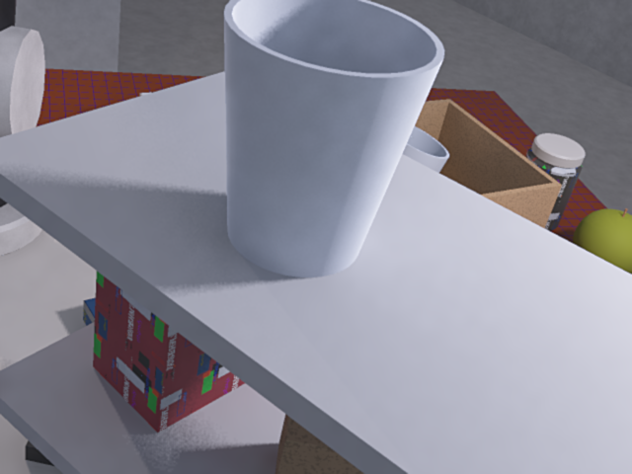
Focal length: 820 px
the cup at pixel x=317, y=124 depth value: 29.0 cm
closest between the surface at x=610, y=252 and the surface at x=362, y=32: the surface at x=362, y=32
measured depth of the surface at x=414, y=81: 29.0 cm
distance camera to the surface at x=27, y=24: 221.0 cm
